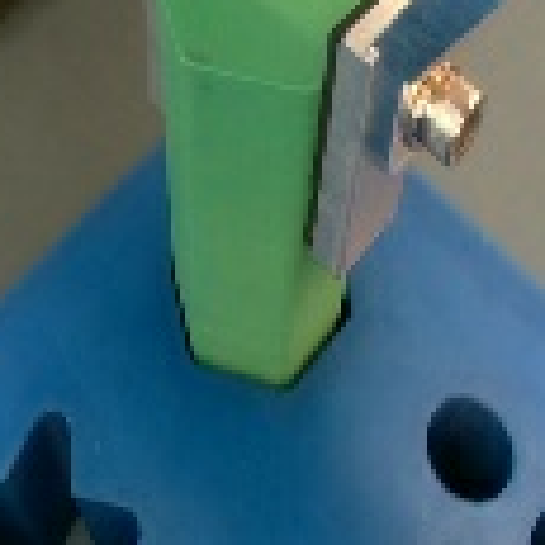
Question: Check whether the distance from the camera to the spot at <310, 177> is below 6 cm. True or false?
Answer: false

Question: What's the range from the camera to the spot at <509, 177>? (Unit: centimetres)
Answer: About 25.3 cm from the camera.

Question: In terms of distance to the camera, which is greater: the spot at <386, 372> or the spot at <92, 92>?
Answer: That's the spot at <92, 92>.

Question: What's the range from the camera to the spot at <447, 281>? (Unit: centimetres)
Answer: Its depth is about 17.6 cm.

Question: If I'm looking through this camera, how far away is the spot at <438, 424>? (Unit: centimetres)
Answer: Somewhere near 16.7 cm.

